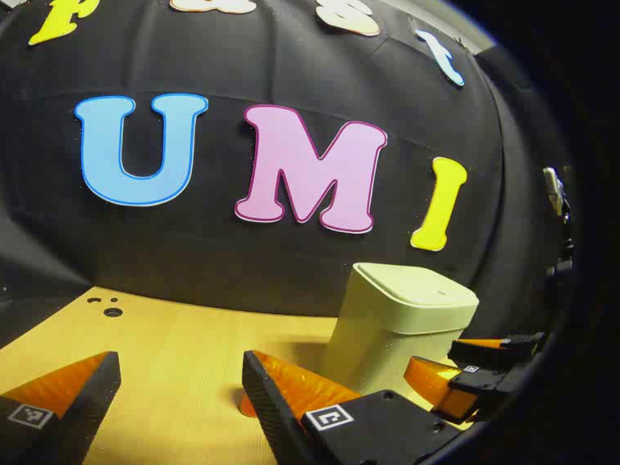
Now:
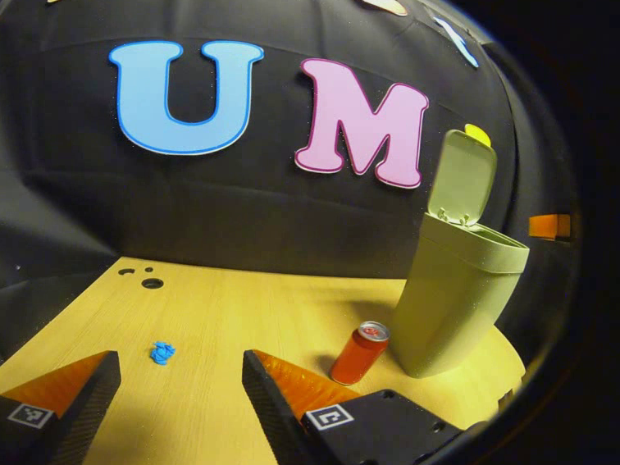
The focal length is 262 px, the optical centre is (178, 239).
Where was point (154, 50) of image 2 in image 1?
[111, 105]
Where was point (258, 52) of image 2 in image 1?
[203, 104]
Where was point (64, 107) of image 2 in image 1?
[43, 155]
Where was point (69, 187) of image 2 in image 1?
[47, 225]
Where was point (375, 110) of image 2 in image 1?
[321, 155]
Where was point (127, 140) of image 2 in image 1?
[89, 191]
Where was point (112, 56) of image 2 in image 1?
[77, 110]
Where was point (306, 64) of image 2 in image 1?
[249, 112]
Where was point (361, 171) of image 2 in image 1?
[303, 219]
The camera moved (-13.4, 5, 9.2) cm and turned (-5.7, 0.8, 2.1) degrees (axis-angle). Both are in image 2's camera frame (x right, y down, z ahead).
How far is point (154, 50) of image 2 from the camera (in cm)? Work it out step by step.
Match in image 1: (111, 105)
Lens distortion: too large to triangulate
Depth by eye ≈ 45.6 cm
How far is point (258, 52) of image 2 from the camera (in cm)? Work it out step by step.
Match in image 1: (203, 104)
Lens distortion: too large to triangulate
Depth by eye ≈ 42.1 cm
